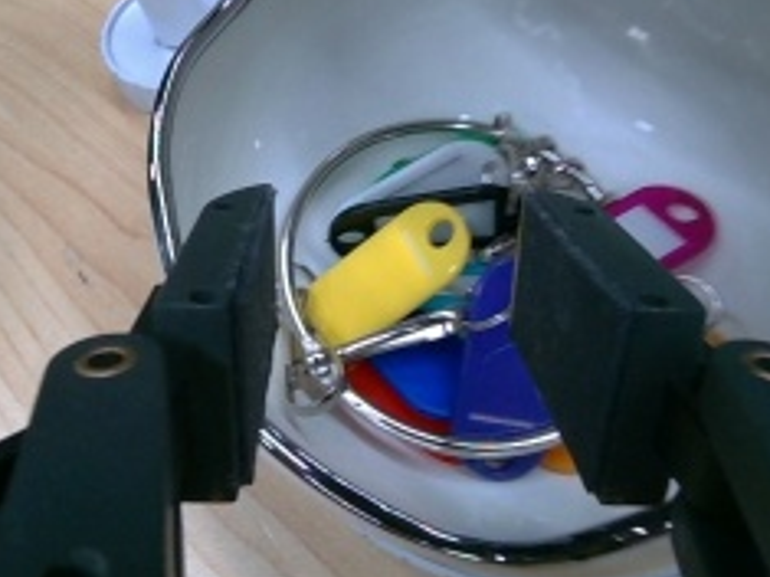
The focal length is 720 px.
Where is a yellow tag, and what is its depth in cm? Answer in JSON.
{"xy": [388, 270], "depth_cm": 15.9}
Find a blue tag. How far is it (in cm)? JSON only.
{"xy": [483, 362], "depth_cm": 14.8}
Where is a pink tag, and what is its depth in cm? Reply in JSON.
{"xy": [673, 224], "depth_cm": 16.5}
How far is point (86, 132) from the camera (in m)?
0.251
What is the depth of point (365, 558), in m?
0.173
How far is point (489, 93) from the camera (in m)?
0.179
